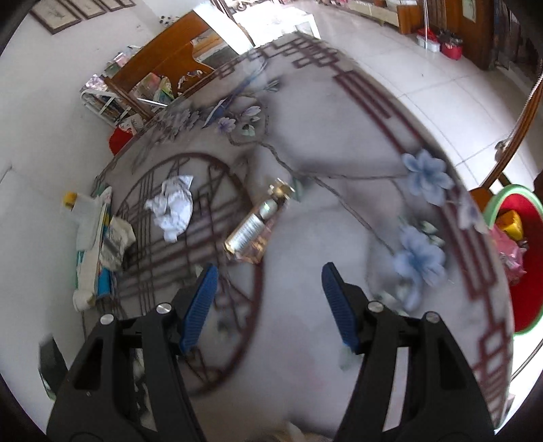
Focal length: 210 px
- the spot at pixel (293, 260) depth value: 0.206 metres
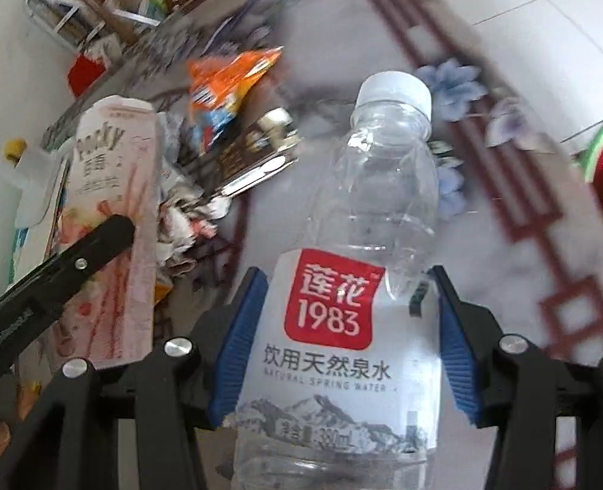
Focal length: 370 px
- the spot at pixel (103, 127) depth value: 0.189 metres
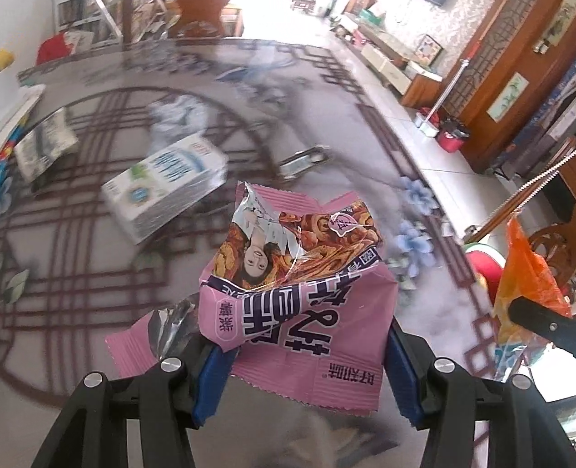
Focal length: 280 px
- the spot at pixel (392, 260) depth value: 0.282 metres
